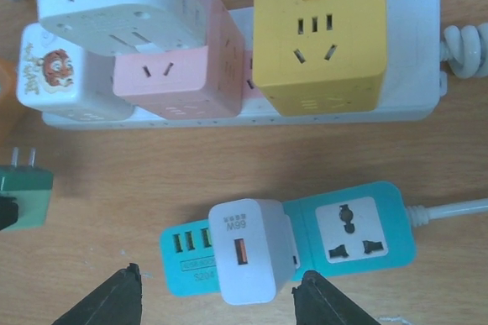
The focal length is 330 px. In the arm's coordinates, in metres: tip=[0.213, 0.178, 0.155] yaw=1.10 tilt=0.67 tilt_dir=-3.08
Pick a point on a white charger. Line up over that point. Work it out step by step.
White charger: pixel (245, 249)
Going straight down, the gripper lands at: (272, 257)
Gap right in the image ≈ -0.013 m
Gap up in the image ≈ 0.003 m
Image right, in the arm's axes = (cos(yaw), sin(yaw)) = (cos(1.10), sin(1.10)) = (0.454, 0.891)
Image up, in the arm's axes = (-sin(yaw), cos(yaw)) = (-0.891, 0.454)
Move = gap right × image right + gap up × image up = -0.013 × (0.454, 0.891) + 0.003 × (-0.891, 0.454) = (-0.009, -0.010) m
Goal = tip + move = (0.213, 0.178) + (-0.009, -0.010) = (0.204, 0.168) m
Length of the move = √((-0.009)² + (-0.010)²) = 0.013 m
Lined up before moving (within 0.02 m)? 0.013 < 0.02, so yes
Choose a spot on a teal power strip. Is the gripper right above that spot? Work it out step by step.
Teal power strip: pixel (362, 238)
Going straight down, the gripper lands at: (272, 257)
Gap right in the image ≈ 0.040 m
Gap up in the image ≈ 0.007 m
Image right, in the arm's axes = (cos(yaw), sin(yaw)) = (cos(1.10), sin(1.10)) = (0.454, 0.891)
Image up, in the arm's axes = (-sin(yaw), cos(yaw)) = (-0.891, 0.454)
Move = gap right × image right + gap up × image up = 0.040 × (0.454, 0.891) + 0.007 × (-0.891, 0.454) = (0.012, 0.039) m
Goal = tip + move = (0.213, 0.178) + (0.012, 0.039) = (0.225, 0.217) m
Length of the move = √(0.012² + 0.039²) = 0.041 m
Lined up (within 0.02 m)? 0.041 ≥ 0.02, so no
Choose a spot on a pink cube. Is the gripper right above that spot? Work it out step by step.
Pink cube: pixel (178, 82)
Going straight down, the gripper lands at: (272, 257)
Gap right in the image ≈ -0.045 m
Gap up in the image ≈ 0.089 m
Image right, in the arm's axes = (cos(yaw), sin(yaw)) = (cos(1.10), sin(1.10)) = (0.454, 0.891)
Image up, in the arm's axes = (-sin(yaw), cos(yaw)) = (-0.891, 0.454)
Move = gap right × image right + gap up × image up = -0.045 × (0.454, 0.891) + 0.089 × (-0.891, 0.454) = (-0.100, 0.000) m
Goal = tip + move = (0.213, 0.178) + (-0.100, 0.000) = (0.113, 0.178) m
Length of the move = √((-0.100)² + 0.000²) = 0.100 m
Lined up (within 0.02 m)? 0.100 ≥ 0.02, so no
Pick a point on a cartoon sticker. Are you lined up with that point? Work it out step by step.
Cartoon sticker: pixel (55, 77)
Going straight down, the gripper lands at: (272, 257)
Gap right in the image ≈ -0.132 m
Gap up in the image ≈ 0.105 m
Image right, in the arm's axes = (cos(yaw), sin(yaw)) = (cos(1.10), sin(1.10)) = (0.454, 0.891)
Image up, in the arm's axes = (-sin(yaw), cos(yaw)) = (-0.891, 0.454)
Move = gap right × image right + gap up × image up = -0.132 × (0.454, 0.891) + 0.105 × (-0.891, 0.454) = (-0.153, -0.070) m
Goal = tip + move = (0.213, 0.178) + (-0.153, -0.070) = (0.060, 0.108) m
Length of the move = √((-0.153)² + (-0.070)²) = 0.168 m
Lined up (within 0.02 m)? 0.168 ≥ 0.02, so no
